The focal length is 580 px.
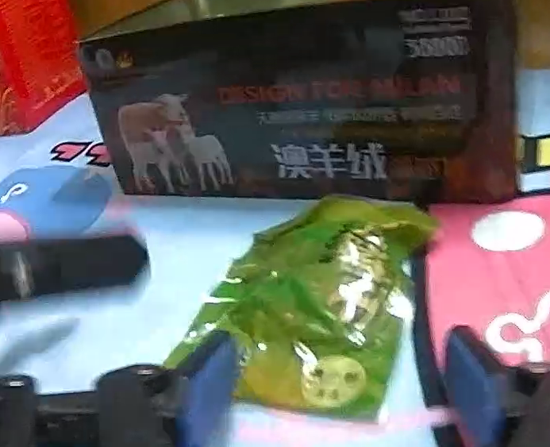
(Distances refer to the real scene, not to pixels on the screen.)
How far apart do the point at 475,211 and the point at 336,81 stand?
0.07m

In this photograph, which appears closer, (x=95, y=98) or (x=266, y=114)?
(x=266, y=114)

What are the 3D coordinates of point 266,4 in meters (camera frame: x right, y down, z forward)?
(-0.007, -0.129, 0.333)

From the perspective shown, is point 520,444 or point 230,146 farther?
point 230,146

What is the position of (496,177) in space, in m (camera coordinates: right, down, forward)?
(0.085, -0.017, 0.215)

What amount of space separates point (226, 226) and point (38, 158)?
0.20 m

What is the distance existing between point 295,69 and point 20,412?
17.8 cm

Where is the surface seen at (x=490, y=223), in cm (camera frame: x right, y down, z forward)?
(8.0, 0.0, 21.0)

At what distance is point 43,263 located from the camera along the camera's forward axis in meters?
0.12

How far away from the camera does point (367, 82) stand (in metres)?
0.22

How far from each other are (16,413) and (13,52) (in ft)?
1.43

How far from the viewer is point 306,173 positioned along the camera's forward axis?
0.25 m

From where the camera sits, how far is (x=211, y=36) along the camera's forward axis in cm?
23.4

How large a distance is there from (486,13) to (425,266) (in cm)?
9.1

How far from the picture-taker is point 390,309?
17.8cm

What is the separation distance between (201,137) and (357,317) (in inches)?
5.04

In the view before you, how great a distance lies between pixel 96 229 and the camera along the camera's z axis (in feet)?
0.93

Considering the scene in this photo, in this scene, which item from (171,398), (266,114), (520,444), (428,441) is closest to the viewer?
(520,444)

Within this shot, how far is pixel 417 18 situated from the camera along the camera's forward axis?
0.20 metres

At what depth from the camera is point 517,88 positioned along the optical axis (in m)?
0.20

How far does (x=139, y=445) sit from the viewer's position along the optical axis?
7.3 cm

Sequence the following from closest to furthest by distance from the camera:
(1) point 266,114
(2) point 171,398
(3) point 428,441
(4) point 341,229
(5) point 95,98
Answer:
1. (2) point 171,398
2. (3) point 428,441
3. (4) point 341,229
4. (1) point 266,114
5. (5) point 95,98
